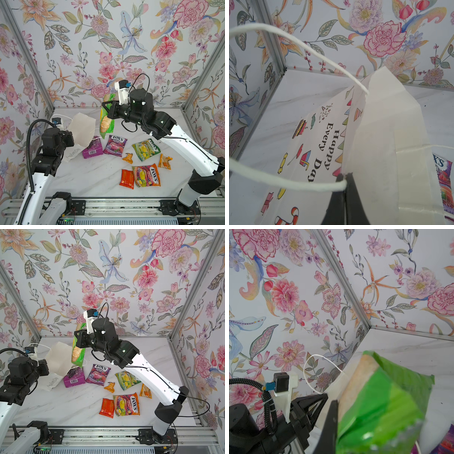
**the depth at the surface at [446, 24]? A rough figure will do. Write numbers in words.**
seventeen inches

**Measure the straight-line distance from the surface at [303, 8] to the surface at [330, 189]. A rough figure will do. Write numbers in words.**
twenty-one inches

**How far away does the surface at [387, 28] sit from the point where this was shot? A rough figure will do. Write numbers in words.**
eighteen inches

